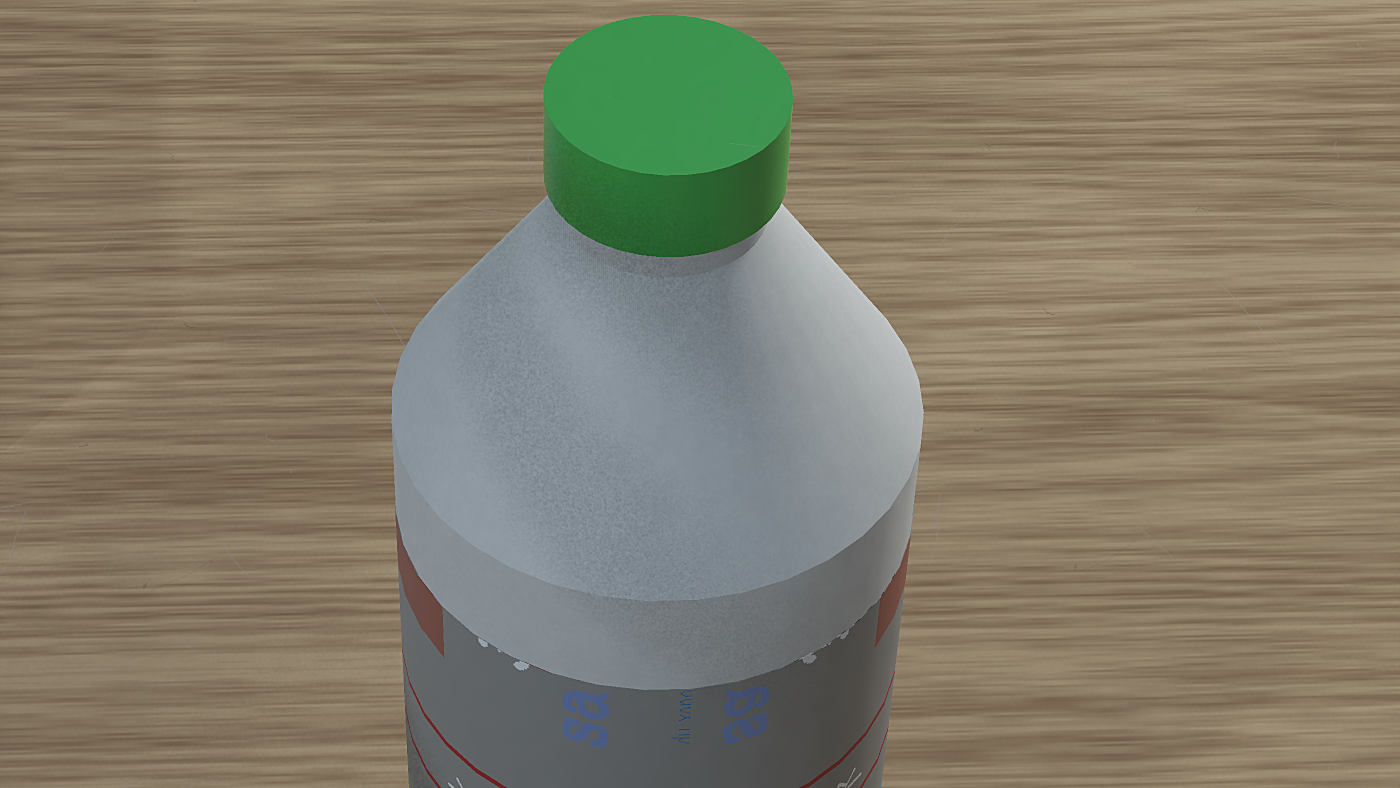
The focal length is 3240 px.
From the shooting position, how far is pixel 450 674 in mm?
430

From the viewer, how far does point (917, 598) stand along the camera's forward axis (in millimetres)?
563

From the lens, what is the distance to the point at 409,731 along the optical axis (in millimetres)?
461

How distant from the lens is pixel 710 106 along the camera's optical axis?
38.7 cm

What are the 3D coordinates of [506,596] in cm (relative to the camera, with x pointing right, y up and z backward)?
(-2.4, -2.6, -40.9)

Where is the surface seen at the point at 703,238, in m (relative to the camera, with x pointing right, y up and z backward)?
(0.000, 0.019, -0.386)

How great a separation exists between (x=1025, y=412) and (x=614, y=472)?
21.0 centimetres

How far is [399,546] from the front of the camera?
435 mm

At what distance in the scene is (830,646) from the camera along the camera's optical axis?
1.380ft

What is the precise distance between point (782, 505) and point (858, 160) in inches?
9.85

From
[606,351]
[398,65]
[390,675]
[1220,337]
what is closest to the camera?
[606,351]

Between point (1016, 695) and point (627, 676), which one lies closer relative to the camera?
point (627, 676)

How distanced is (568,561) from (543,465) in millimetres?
12

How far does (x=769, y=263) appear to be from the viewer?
399mm

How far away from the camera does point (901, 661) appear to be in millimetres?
553

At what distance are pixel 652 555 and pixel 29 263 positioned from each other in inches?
9.90

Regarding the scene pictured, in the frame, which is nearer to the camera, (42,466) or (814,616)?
(814,616)
